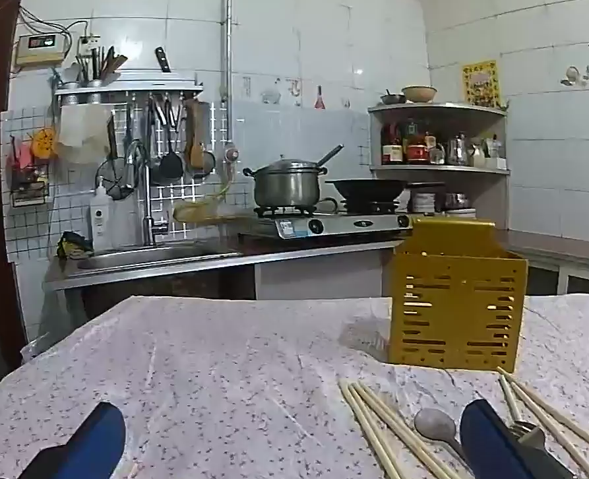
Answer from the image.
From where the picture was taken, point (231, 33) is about 1.69 metres away.
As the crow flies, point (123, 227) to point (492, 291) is 1.41 metres.
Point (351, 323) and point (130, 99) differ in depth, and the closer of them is point (351, 323).
